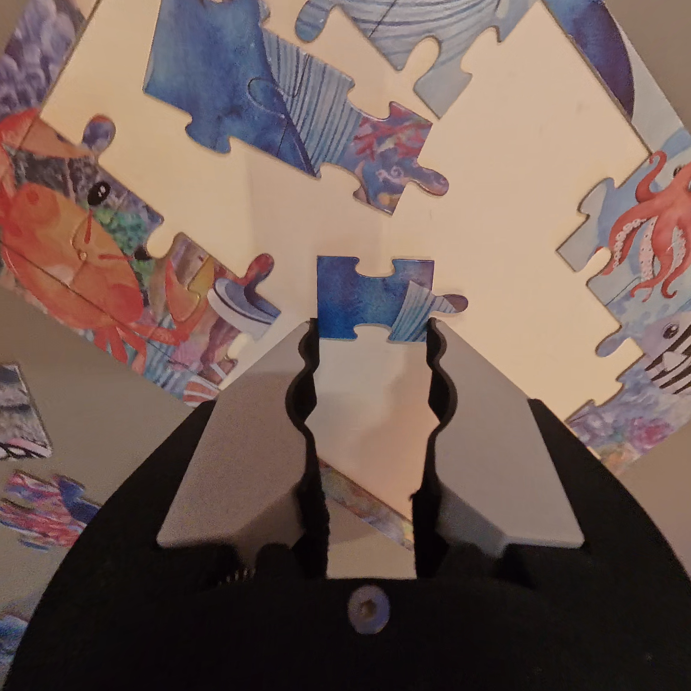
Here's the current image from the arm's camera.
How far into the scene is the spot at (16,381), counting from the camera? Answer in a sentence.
The spot at (16,381) appears at a camera distance of 168 mm.
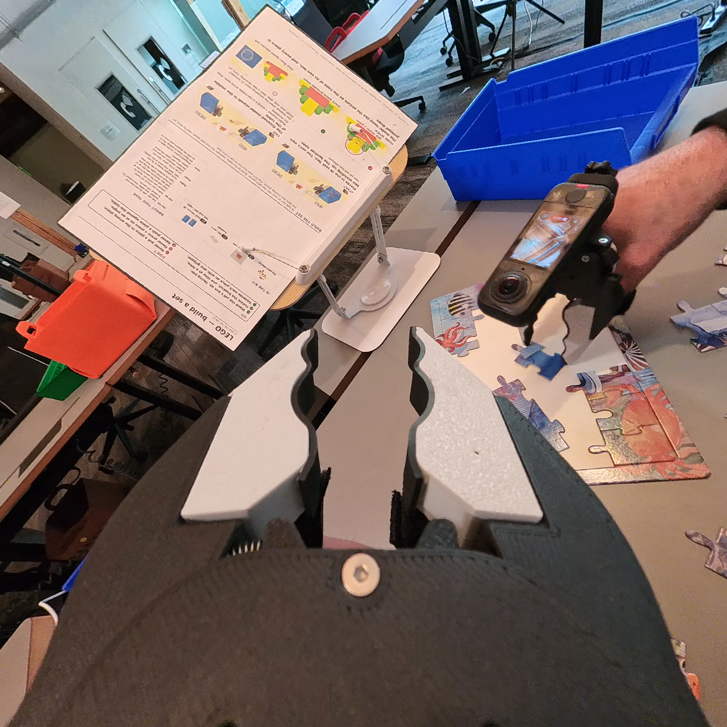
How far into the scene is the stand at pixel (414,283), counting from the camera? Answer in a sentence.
The stand at pixel (414,283) appears at a camera distance of 544 mm.
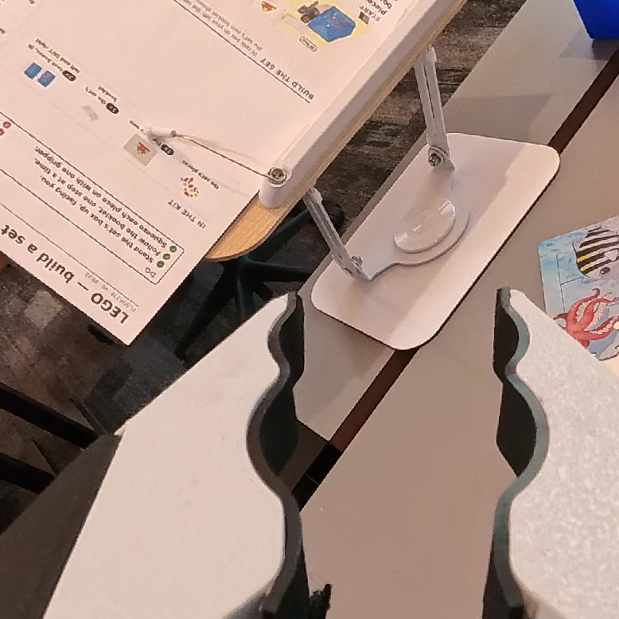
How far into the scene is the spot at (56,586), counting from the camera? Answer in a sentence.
The spot at (56,586) appears at a camera distance of 73 mm.
